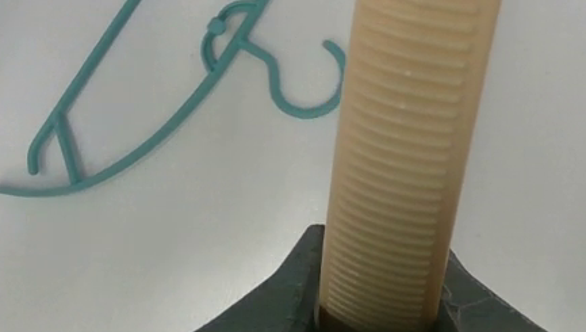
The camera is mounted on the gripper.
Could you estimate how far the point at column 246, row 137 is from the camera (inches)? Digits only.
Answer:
17
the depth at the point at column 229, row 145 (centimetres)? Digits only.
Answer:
43
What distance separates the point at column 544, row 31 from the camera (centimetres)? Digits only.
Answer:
38
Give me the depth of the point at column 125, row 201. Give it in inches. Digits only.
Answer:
18
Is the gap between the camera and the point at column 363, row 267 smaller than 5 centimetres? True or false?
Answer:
false
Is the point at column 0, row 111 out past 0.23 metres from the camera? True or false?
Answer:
true
